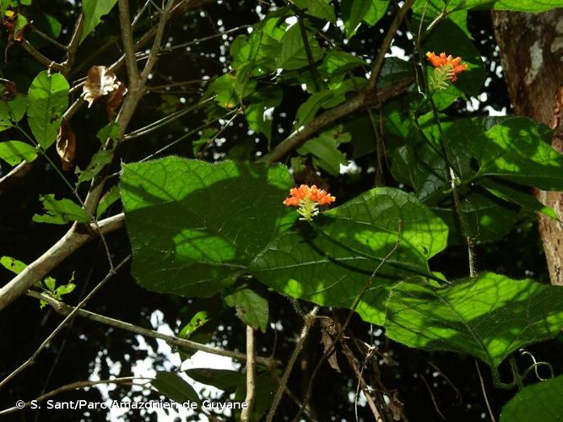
Input: What distance separates the withered leaf located at (328, 342) from the camera, in millimeters?
Output: 755
Input: Depth of the spot at (257, 41) from the viewer, in millimeters?
Output: 833
Input: Does the dried brown leaf located at (66, 145) sit beyond the 400 mm mark from the camera? Reply YES or NO.
Output: YES.
Input: How much farther from the camera is the spot at (539, 97) than the spot at (385, 240), in millimeters?
Output: 120
Input: Of the thin twig located at (146, 331) and the spot at (333, 111), which lies nearer to the camera?
Output: thin twig located at (146, 331)
Input: What distance is there between the dried brown leaf located at (66, 145) and the withered leaf located at (328, 342), in millimeters?
Output: 271
